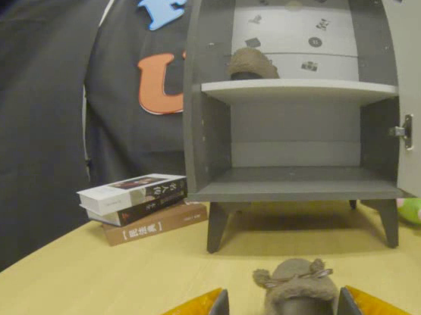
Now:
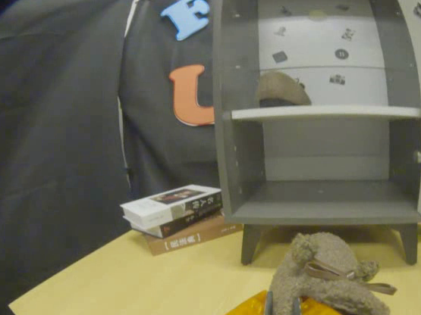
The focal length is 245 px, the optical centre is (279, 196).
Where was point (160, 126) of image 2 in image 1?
[124, 116]
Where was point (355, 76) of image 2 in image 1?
[327, 63]
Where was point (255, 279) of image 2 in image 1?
[221, 267]
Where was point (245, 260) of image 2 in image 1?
[211, 248]
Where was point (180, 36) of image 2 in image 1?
[153, 26]
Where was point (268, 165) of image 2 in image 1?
[235, 150]
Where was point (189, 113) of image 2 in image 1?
[155, 102]
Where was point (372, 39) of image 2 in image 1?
[346, 30]
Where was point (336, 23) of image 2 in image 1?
[312, 13]
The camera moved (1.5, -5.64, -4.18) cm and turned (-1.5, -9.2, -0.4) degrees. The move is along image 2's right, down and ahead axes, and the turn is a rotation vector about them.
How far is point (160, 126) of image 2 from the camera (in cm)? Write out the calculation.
Match in image 1: (124, 116)
Lens distortion: too large to triangulate
Depth ≈ 88.3 cm
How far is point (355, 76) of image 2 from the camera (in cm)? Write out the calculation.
Match in image 1: (327, 63)
Lens distortion: too large to triangulate
Depth ≈ 57.6 cm
